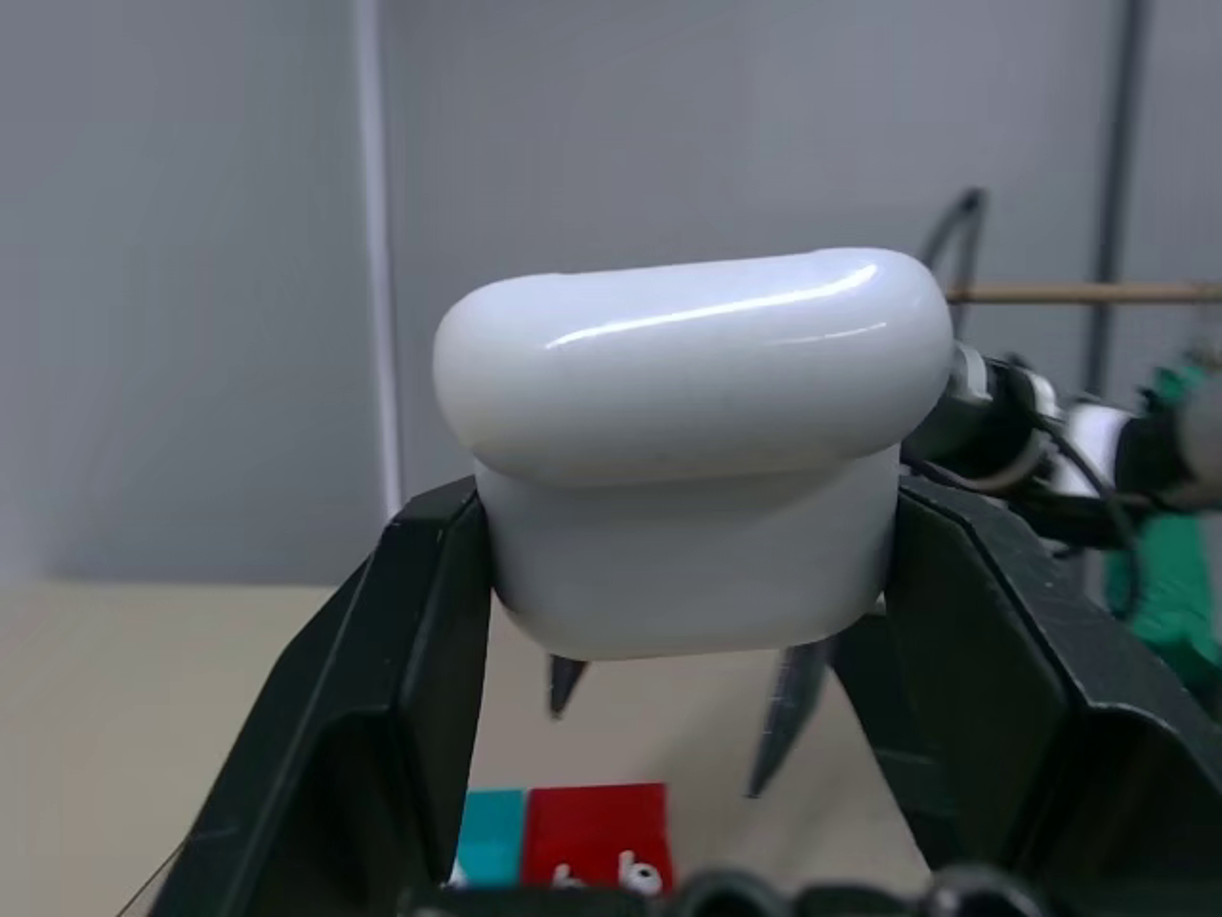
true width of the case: 4.7cm
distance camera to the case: 7.4cm
